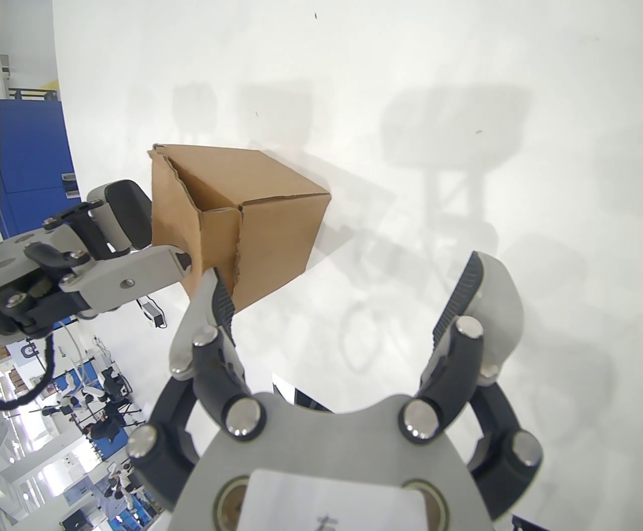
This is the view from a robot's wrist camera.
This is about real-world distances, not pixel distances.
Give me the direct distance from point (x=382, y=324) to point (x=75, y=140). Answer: About 0.641 metres.
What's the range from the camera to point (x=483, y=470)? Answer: I'd estimate 0.062 metres.
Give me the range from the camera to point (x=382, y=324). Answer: It's roughly 0.187 metres from the lens.
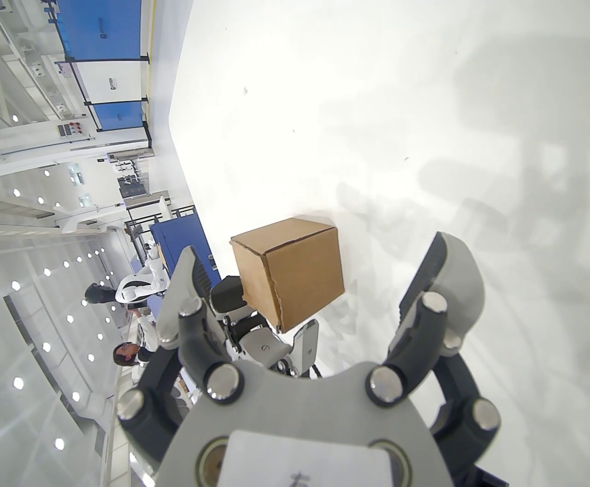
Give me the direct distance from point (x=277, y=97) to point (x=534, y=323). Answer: About 0.274 metres.
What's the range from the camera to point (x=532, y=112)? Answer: I'd estimate 0.095 metres.
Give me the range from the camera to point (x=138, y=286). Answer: It's roughly 1.823 metres from the lens.
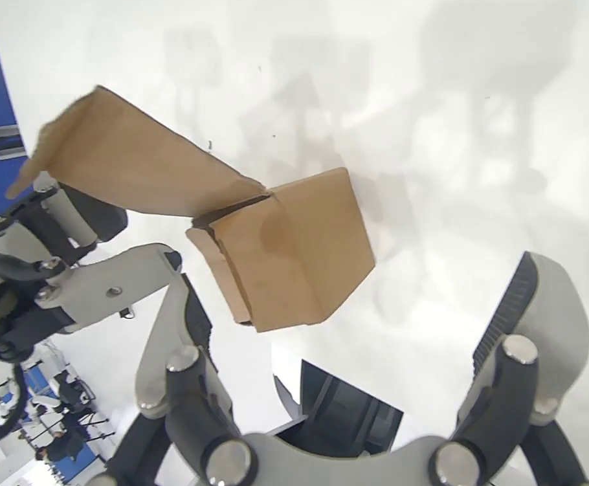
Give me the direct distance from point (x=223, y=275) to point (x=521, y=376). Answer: About 0.154 metres.
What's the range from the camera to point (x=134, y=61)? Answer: I'd estimate 0.317 metres.
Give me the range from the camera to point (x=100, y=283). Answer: It's roughly 0.139 metres from the lens.
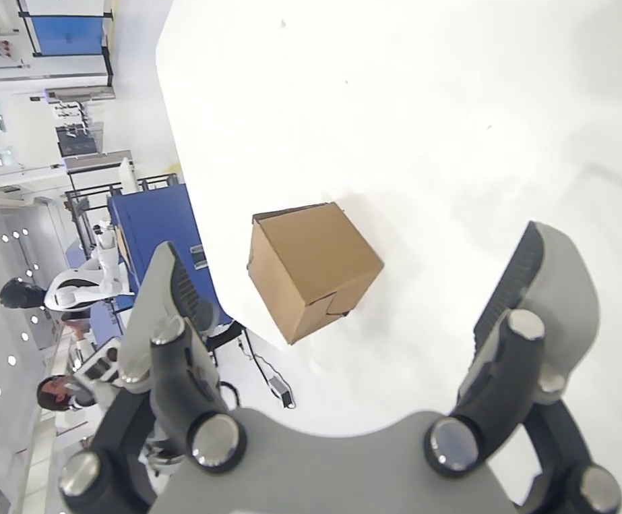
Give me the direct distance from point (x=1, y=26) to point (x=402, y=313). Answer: About 6.398 metres.
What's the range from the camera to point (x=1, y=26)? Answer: I'd estimate 3.883 metres.
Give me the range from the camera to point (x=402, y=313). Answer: It's roughly 0.276 metres from the lens.
